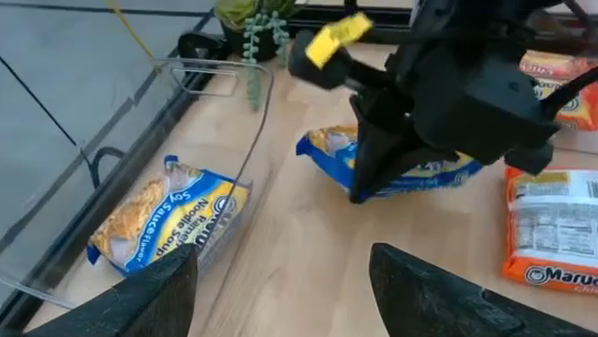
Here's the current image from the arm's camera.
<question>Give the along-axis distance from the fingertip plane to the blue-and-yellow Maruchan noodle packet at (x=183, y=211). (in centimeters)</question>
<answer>Approx. 20.4 cm</answer>
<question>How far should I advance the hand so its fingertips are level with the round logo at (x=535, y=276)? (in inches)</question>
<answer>Approx. 5.5 in</answer>
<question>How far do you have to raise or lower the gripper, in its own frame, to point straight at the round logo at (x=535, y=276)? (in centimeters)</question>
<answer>8.9 cm down</answer>
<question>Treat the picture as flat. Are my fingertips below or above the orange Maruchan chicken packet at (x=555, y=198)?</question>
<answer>Below</answer>
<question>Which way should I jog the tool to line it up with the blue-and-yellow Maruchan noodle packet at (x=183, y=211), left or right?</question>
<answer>Left</answer>
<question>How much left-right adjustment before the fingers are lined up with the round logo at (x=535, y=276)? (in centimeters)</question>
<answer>20.3 cm to the right</answer>
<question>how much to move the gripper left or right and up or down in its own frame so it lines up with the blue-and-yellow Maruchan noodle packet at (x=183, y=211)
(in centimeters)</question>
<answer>7.5 cm to the left, then 6.1 cm down</answer>
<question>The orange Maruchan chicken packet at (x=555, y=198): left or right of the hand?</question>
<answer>Right</answer>
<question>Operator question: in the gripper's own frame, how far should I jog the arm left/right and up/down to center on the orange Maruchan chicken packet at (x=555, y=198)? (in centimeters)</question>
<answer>23.3 cm to the right, then 4.0 cm down</answer>
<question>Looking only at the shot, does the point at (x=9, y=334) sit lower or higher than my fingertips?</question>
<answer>Lower</answer>
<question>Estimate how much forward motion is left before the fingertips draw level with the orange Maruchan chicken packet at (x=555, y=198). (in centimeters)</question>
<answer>Approx. 17.6 cm</answer>
